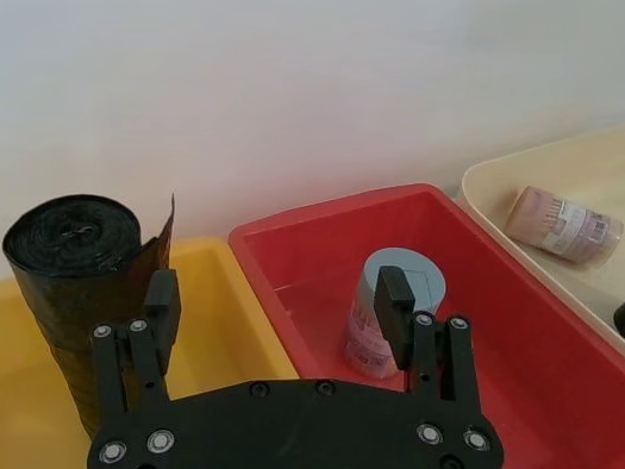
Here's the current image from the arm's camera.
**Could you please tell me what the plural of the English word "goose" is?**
The plural of "goose" is "geese".

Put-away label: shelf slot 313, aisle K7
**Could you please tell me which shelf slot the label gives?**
The label gives shelf slot 313.

**how long is the thing, the pinkish labelled bottle at (564, 225)**
It's about 0.097 m long.

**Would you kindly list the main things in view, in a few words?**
Black roll, two pinkish containers, three bins, black gripper

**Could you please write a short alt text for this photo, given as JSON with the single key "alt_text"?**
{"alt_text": "A black gripper in front of yellow, red and cream bins holding a black roll and two pinkish containers"}

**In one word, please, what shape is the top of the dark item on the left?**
Round

